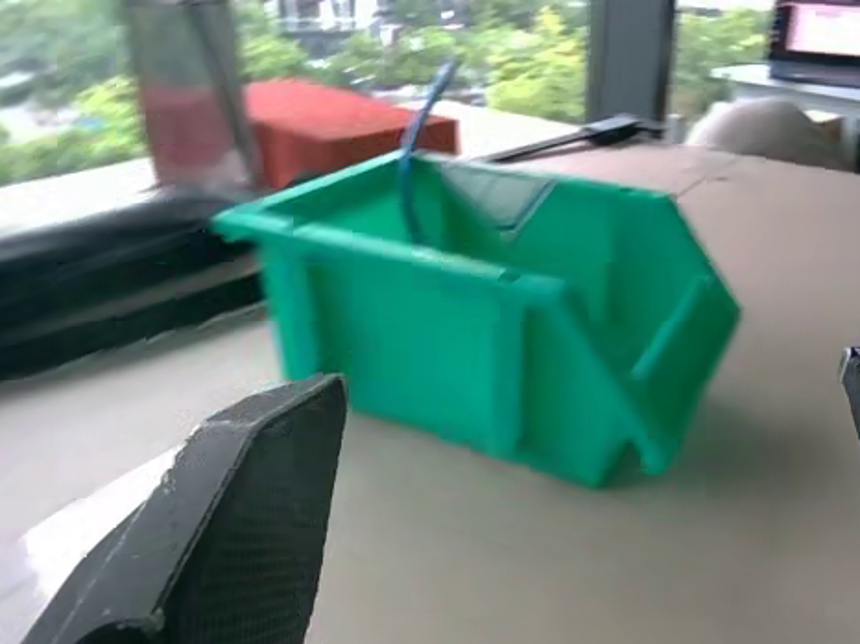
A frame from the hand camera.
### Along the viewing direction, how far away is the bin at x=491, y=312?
Roughly 24.1 cm from the viewpoint.

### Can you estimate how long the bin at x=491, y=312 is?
Looks like 20.7 cm.

